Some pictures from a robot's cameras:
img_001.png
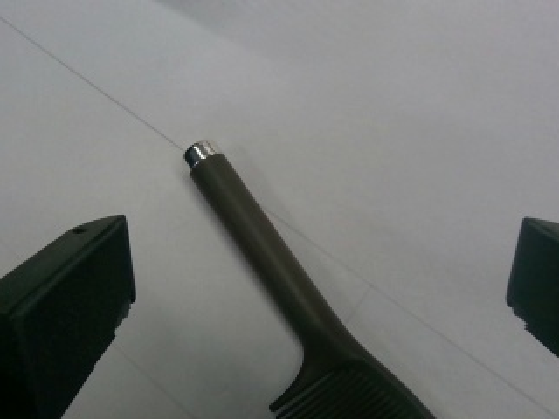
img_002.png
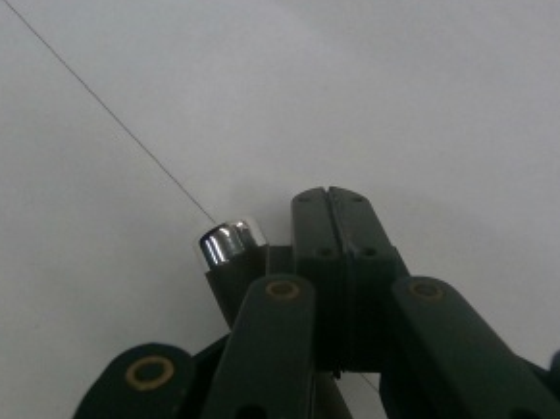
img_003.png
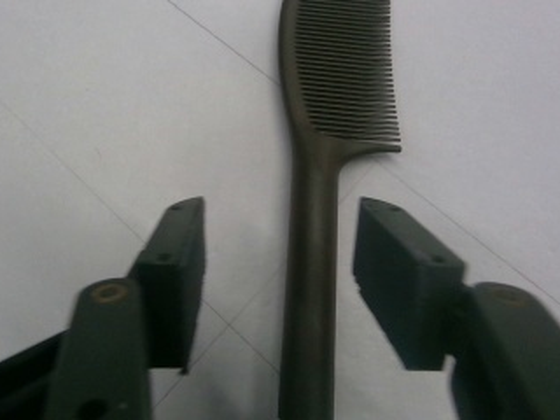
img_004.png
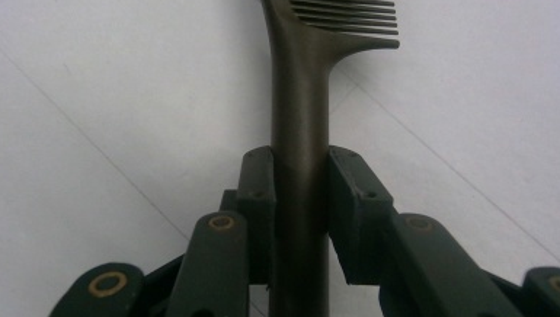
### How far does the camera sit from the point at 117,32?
It's 132mm away.

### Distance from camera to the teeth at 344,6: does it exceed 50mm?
Yep

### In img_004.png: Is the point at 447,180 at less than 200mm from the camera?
Yep

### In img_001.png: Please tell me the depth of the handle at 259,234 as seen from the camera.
It's 166mm away.

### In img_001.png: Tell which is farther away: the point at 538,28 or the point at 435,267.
The point at 538,28, by depth.

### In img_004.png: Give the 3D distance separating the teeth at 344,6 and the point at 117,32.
They're about 97mm apart.

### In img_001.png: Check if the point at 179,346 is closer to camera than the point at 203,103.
Yep

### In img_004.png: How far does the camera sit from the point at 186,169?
Approximately 126mm.

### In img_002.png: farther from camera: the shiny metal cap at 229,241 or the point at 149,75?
That would be the point at 149,75.

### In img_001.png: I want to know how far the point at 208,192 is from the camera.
173mm.

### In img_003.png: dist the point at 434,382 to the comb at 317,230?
Roughly 72mm.

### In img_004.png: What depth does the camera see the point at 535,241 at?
That's 125mm.

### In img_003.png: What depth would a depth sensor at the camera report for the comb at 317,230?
Maybe 148mm.

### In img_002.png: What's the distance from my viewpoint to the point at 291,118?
131mm from the camera.

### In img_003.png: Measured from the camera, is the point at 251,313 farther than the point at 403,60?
Nope

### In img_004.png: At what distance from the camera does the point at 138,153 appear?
The point at 138,153 sits about 126mm away.

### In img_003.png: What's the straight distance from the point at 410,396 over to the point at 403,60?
~143mm

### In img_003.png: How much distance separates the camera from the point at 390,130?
Maybe 169mm.

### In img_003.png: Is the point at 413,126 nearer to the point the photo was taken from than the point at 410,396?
Nope

